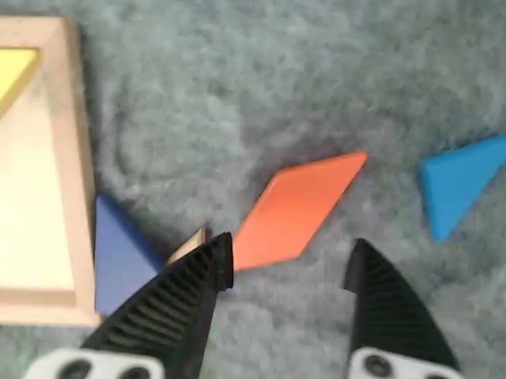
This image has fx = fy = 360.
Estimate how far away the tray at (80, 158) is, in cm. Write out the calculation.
Real size ≈ 12.7 cm
Opposite edges: (49, 17), (49, 324)
Size in pixels = 324 − 17 = 307 px
Distance from the camera = focal length × real size / size in pixels = 360 × 12.7 / 307 = 14.9 cm
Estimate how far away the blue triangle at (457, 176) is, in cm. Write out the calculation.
Real size ≈ 2.3 cm
Opposite edges: (432, 157), (480, 194)
Size in pixels = √((480 − 432)² + (194 − 157)²) = 61 px
Distance from the camera = focal length × real size / size in pixels = 360 × 2.3 / 61 = 13.6 cm
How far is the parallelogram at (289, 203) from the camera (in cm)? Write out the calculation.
Real size ≈ 2.8 cm
Opposite edges: (266, 187), (320, 225)
Size in pixels = √((320 − 266)² + (225 − 187)²) = 66 px
Distance from the camera = focal length × real size / size in pixels = 360 × 2.8 / 66 = 15.3 cm
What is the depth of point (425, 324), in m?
0.09
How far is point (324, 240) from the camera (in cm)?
15.3
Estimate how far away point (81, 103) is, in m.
0.13
